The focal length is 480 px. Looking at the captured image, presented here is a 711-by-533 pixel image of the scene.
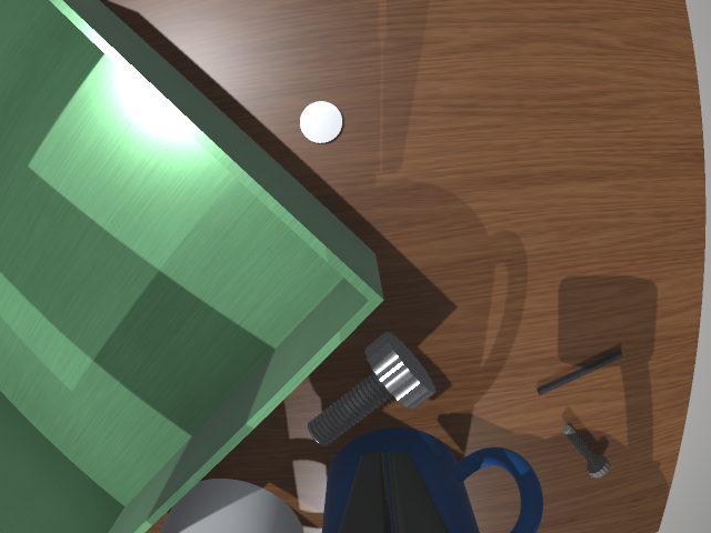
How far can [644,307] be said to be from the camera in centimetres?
24.0

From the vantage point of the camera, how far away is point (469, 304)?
24.0 cm

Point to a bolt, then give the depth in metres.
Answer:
(371, 393), 0.223 metres

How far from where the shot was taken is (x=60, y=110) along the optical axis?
21.8 centimetres

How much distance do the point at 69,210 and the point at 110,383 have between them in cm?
10.2

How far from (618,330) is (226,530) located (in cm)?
24.2

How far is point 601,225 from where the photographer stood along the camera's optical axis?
0.231 metres

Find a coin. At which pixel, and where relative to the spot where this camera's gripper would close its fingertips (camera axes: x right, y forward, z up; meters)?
(321,122), offset (-0.027, 0.058, 0.137)

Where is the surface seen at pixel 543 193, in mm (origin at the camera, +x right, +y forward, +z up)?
(96, 229, 37)

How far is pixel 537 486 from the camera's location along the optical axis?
7.11 inches

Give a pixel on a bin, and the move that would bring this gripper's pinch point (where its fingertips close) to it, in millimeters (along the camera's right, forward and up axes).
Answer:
(93, 271), offset (-154, 72, 66)

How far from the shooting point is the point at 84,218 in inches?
9.05

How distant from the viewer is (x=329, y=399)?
0.251 m

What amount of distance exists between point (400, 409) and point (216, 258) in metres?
0.126

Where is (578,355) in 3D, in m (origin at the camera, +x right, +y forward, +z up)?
(0.125, 0.246, -0.050)

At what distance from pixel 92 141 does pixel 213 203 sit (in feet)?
0.256

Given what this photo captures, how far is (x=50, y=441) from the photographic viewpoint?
10.19 inches
